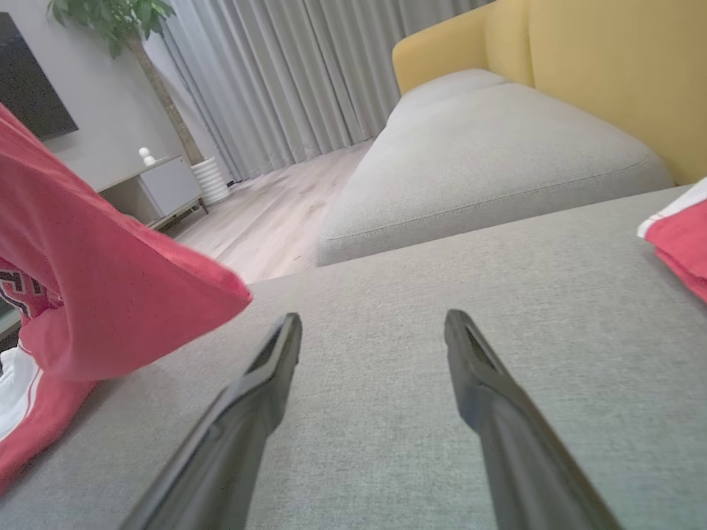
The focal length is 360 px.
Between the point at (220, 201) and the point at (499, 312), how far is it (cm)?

approx 340.2 centimetres

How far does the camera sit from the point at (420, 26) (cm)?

That's 307.2 centimetres.

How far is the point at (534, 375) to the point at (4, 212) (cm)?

Roughly 28.8 centimetres in a straight line.

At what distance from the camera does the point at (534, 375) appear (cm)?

About 18.0 centimetres from the camera.

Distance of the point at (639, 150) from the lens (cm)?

I'd say 50.3 centimetres.

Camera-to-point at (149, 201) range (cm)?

Approximately 253.7 centimetres.

